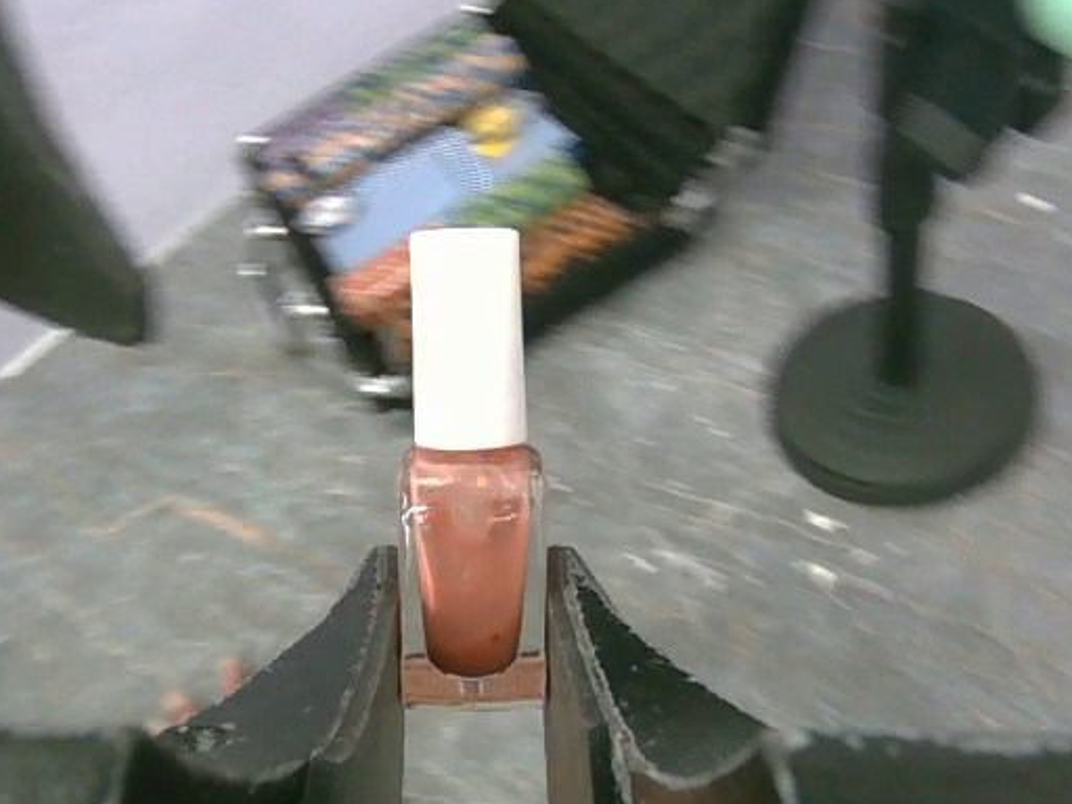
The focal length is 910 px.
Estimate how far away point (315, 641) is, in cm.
10.2
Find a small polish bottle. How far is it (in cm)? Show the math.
Position in the image: (472, 467)
Endpoints: (472, 229), (472, 704)
Apparent span = 704 - 229 = 475 px
Physical span ≈ 6.4 cm
Depth = focal length × physical span / apparent span = 910 × 6.4 / 475 = 12.3 cm
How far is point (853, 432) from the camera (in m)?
0.38
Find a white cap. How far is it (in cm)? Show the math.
Position in the image: (465, 271)
Endpoints: (462, 230), (471, 449)
Apparent span = √((471 - 462)² + (449 - 230)²) = 219 px
Physical span ≈ 3.0 cm
Depth = focal length × physical span / apparent span = 910 × 3.0 / 219 = 12.5 cm
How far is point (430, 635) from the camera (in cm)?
12.1
